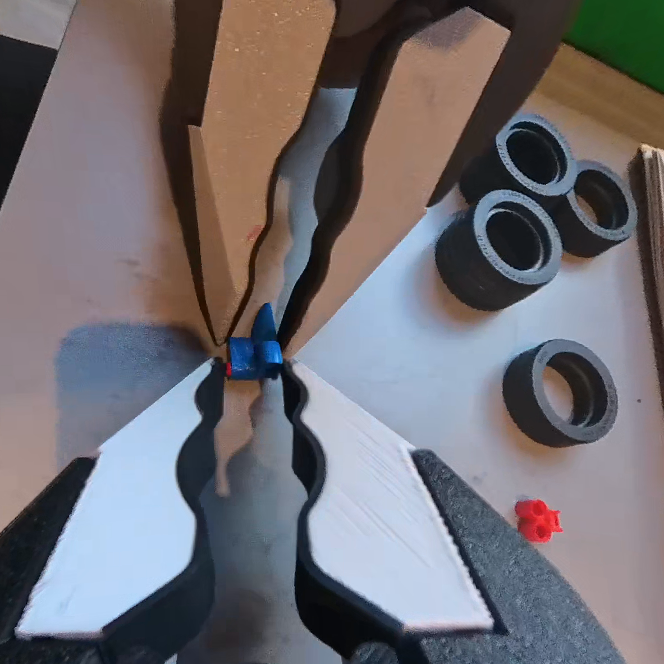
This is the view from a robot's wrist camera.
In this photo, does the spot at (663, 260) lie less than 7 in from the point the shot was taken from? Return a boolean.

False

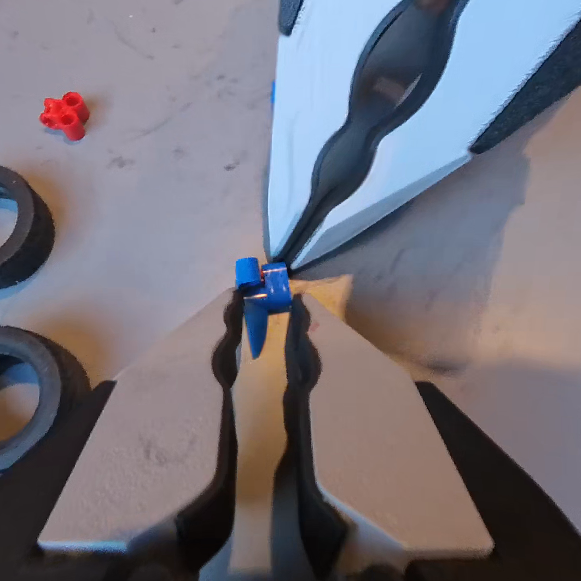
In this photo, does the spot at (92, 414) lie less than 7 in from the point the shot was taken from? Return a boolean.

True

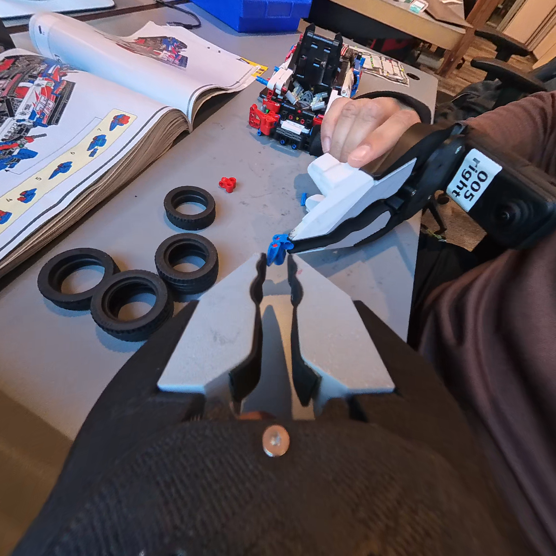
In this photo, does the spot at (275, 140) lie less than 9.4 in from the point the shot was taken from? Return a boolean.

False

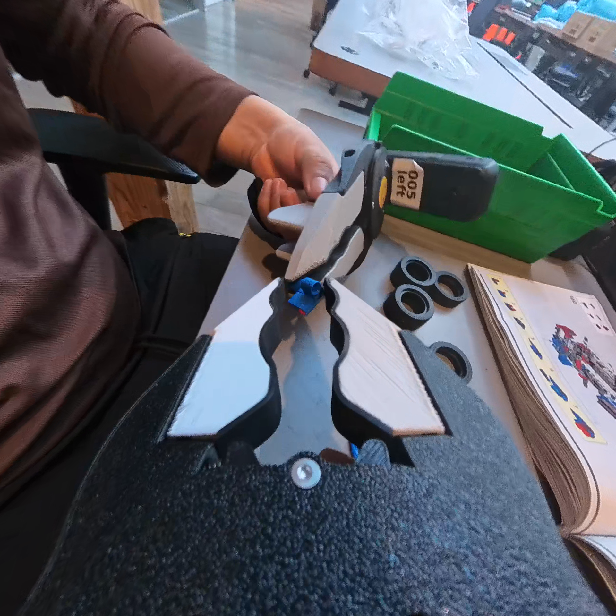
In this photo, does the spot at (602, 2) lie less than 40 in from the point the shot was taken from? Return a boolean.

False

